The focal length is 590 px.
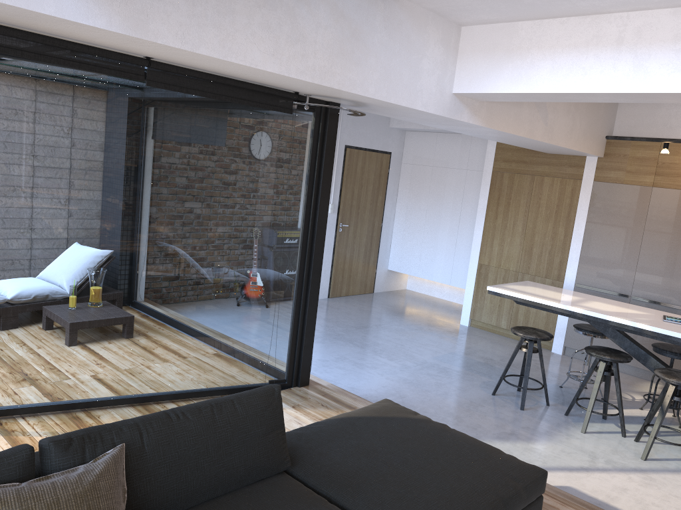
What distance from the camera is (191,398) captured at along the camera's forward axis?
13.0 feet

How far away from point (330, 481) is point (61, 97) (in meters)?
2.49

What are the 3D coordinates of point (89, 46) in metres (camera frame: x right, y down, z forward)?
(-1.16, -1.01, 2.73)

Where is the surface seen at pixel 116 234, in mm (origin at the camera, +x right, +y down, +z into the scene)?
(-1339, -180, 3529)

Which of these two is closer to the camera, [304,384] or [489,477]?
[489,477]

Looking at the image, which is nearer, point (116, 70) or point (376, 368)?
point (116, 70)

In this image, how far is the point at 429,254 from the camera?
8.60 meters

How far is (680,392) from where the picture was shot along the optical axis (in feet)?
14.0

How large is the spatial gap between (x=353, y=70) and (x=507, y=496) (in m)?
2.36

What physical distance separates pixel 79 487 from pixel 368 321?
18.6 ft

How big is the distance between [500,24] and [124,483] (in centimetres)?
349

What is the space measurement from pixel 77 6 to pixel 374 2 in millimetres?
1745

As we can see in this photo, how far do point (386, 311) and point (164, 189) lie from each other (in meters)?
4.74

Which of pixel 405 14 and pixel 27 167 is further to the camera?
pixel 405 14

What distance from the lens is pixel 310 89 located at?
3506 mm

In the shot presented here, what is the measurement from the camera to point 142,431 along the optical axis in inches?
79.2

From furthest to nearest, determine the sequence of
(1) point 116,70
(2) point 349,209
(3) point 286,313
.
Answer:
(2) point 349,209 → (3) point 286,313 → (1) point 116,70

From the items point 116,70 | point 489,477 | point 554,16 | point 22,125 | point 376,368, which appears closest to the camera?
point 489,477

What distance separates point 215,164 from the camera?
3.74 m

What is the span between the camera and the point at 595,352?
462 centimetres

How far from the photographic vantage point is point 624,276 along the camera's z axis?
6255mm

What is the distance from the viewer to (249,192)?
3.89 metres

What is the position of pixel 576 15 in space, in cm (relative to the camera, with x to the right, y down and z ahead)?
(140, -148, 351)
